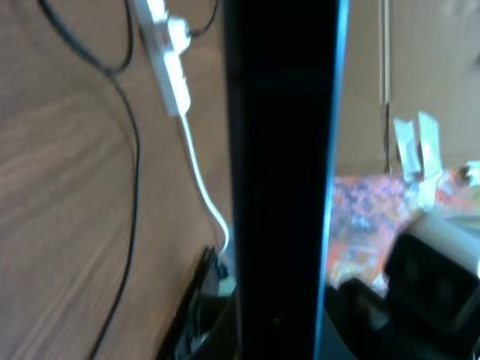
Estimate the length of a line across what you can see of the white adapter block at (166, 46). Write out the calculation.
Actual size: about 6.9 cm
Edges: (149, 52), (190, 39)
Size in pixels = sqrt((190 - 149)^2 + (52 - 39)^2) = 43 px
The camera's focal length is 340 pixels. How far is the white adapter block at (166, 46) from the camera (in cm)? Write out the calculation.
Distance from the camera = focal length * actual size / size in pixels = 340 * 6.9 / 43 = 54.6 cm
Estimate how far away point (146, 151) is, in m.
0.506
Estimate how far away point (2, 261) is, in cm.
27.4
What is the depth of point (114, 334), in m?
0.400
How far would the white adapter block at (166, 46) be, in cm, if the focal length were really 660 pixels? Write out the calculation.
Distance from the camera = focal length * actual size / size in pixels = 660 * 6.9 / 43 = 105.9 cm
